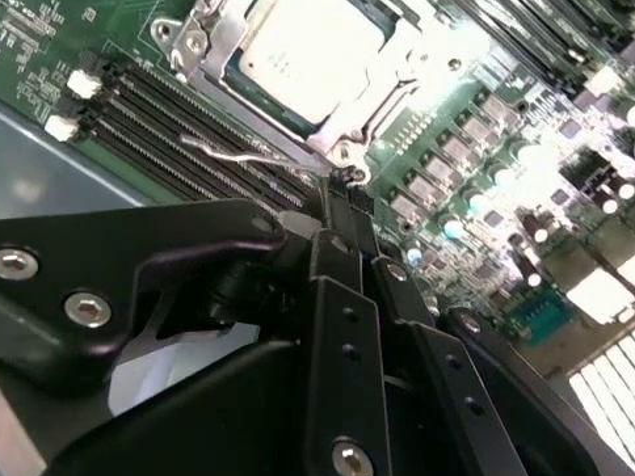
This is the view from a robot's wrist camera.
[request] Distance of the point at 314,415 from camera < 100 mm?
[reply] Yes
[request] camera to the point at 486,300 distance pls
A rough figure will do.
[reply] 246 mm
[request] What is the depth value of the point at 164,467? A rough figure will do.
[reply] 61 mm
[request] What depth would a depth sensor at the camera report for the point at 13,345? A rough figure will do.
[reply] 66 mm
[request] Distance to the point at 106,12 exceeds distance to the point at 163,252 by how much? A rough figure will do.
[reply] 98 mm
